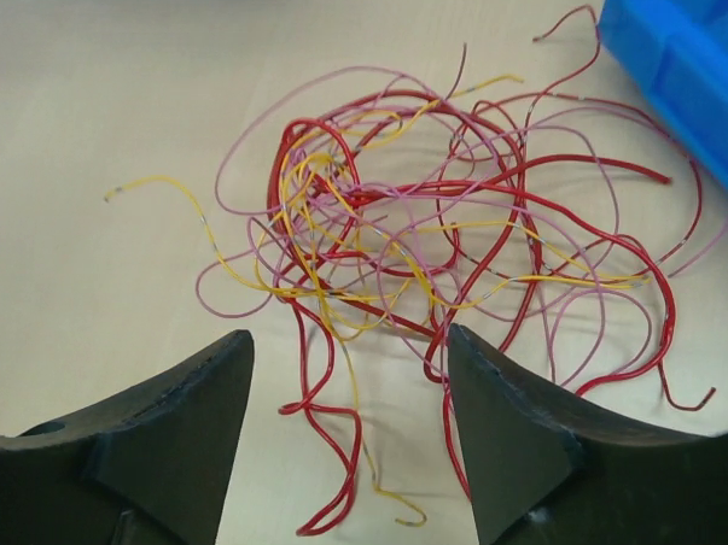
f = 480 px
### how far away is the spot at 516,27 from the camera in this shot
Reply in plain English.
The camera is separated from the spot at 516,27 by 11.1 in.

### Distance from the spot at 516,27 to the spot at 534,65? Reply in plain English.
The spot at 516,27 lies at a distance from the spot at 534,65 of about 1.2 in.

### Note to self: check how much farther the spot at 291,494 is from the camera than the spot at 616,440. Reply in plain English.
With the spot at 616,440 set to zero depth, the spot at 291,494 sits at 6.6 in.

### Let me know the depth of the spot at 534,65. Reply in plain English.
In camera coordinates, the spot at 534,65 has a depth of 10.7 in.

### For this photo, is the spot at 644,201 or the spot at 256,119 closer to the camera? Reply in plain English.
The nearer to the camera, of the spot at 644,201 and the spot at 256,119, is the spot at 644,201.

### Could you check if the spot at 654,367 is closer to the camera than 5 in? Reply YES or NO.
NO

